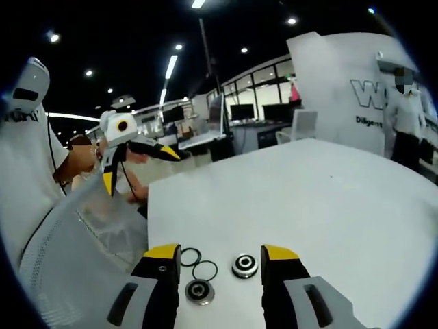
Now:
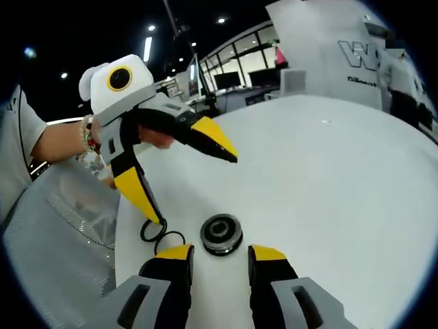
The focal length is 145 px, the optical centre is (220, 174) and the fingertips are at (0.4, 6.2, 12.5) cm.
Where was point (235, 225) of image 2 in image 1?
[254, 260]
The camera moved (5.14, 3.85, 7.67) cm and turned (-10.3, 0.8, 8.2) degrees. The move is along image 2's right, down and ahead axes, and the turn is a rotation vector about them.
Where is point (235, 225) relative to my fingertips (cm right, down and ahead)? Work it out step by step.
Match in image 1: (254, 260)
Lens distortion: too large to triangulate
Depth ≈ 13.3 cm
Right of the camera ≈ 1.4 cm
Down from the camera ≈ 4.9 cm
Offset = (right, down, depth) - fingertips = (1.4, 4.9, 13.3) - (0.4, 6.2, 12.5) = (1.0, -1.3, 0.8) cm
Between the fingers? maybe
